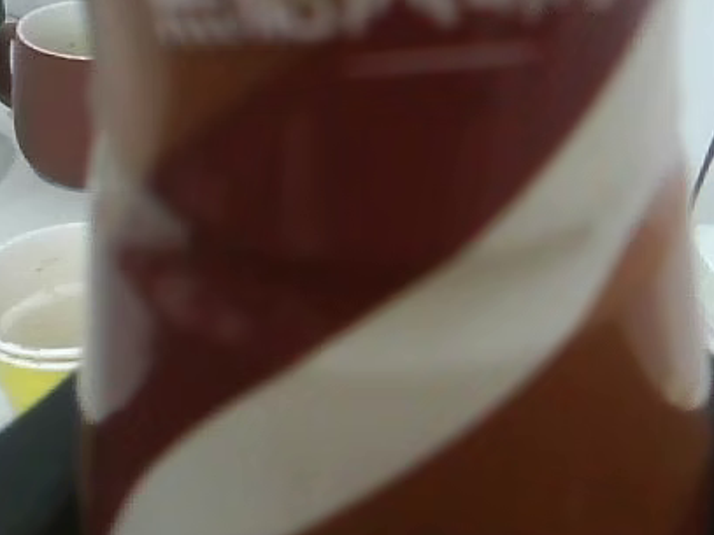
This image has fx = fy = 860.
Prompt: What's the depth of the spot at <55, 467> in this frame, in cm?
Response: 8.3 centimeters

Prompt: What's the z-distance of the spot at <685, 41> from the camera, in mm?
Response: 443 millimeters

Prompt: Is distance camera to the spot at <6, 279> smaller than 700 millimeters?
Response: yes

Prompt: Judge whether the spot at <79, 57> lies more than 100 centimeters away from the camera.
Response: no

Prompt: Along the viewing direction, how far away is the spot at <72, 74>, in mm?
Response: 438 millimeters

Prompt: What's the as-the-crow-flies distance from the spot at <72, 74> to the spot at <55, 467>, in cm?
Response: 39.1 centimeters

